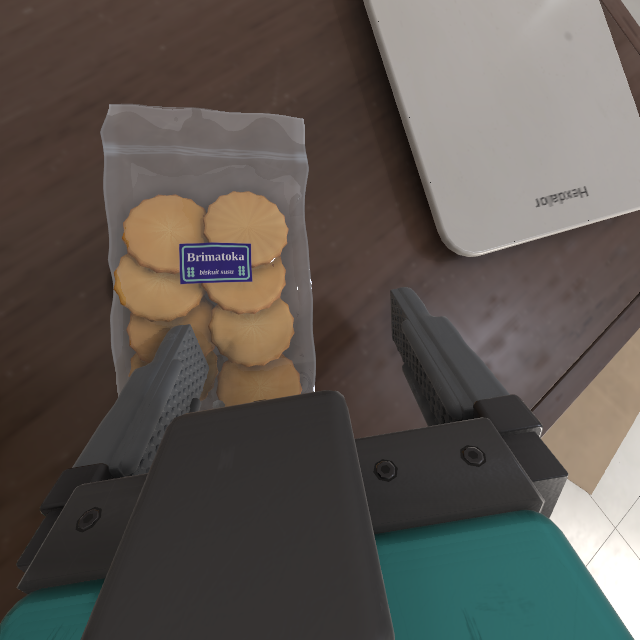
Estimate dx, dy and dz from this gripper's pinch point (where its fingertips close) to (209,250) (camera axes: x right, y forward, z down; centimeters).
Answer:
(-4.3, 0.2, -4.0)

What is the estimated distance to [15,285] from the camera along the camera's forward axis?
0.15 metres

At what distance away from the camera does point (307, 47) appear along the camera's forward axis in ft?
0.64

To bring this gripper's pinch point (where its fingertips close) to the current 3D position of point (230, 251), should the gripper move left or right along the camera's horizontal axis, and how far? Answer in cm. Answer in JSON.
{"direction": "left", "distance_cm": 3.3}

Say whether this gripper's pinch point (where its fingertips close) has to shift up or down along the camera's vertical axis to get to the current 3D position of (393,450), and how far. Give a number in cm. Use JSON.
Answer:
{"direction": "down", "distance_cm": 2.3}

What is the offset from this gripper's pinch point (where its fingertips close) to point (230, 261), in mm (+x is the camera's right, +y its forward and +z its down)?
(-33, 3, -35)

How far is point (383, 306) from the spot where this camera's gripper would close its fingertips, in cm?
6.0

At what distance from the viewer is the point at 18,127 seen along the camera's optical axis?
161mm

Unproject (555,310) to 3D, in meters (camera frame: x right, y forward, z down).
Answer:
(0.155, 0.211, -0.006)

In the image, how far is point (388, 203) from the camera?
19.5 cm

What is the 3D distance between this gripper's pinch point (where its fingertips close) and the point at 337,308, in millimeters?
36

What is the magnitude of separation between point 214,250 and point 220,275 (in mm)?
13

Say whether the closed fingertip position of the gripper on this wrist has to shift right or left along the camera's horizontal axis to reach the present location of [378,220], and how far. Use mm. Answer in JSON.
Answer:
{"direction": "right", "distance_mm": 47}

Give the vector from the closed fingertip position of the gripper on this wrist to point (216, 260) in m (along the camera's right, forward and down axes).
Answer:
(-0.040, 0.002, -0.035)

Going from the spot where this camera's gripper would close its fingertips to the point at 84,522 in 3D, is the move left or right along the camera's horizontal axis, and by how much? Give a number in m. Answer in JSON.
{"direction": "left", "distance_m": 0.035}

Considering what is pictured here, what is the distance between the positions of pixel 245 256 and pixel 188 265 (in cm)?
2.8

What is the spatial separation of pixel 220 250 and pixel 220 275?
0.01 m

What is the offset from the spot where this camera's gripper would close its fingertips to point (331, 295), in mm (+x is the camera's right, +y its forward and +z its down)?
(19, 26, -19)

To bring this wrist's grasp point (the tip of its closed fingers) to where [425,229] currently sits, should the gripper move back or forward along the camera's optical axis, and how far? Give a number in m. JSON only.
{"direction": "forward", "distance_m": 0.041}

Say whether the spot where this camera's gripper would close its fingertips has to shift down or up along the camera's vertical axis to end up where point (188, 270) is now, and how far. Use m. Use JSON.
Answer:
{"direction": "up", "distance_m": 0.029}
